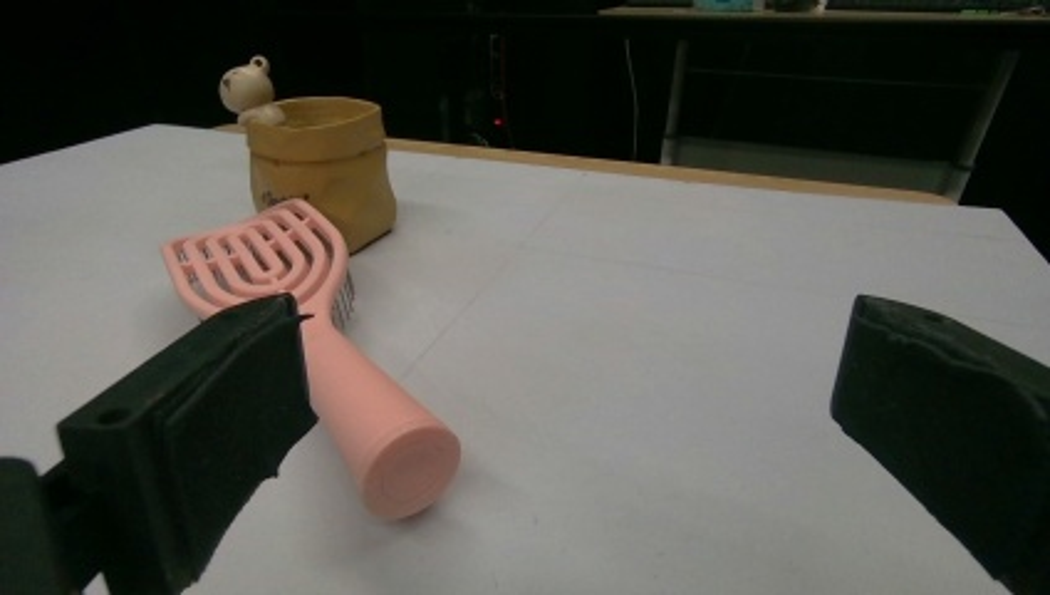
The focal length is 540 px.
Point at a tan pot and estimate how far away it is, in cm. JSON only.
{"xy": [318, 154], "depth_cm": 28.4}
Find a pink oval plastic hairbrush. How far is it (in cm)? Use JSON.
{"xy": [271, 254], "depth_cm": 24.4}
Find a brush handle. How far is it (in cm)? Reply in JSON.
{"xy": [399, 447], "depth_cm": 14.4}
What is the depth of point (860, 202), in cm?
36.8
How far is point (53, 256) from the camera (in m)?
0.33
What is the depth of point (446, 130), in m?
1.88
